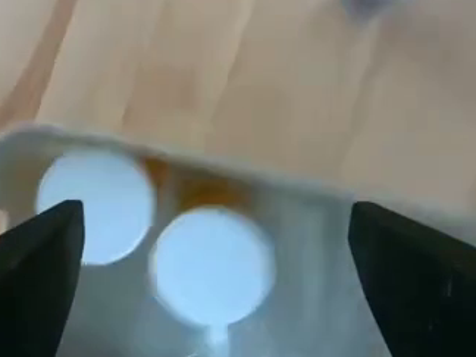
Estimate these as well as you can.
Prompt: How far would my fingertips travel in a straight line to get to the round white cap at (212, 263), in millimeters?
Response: 83 millimeters.

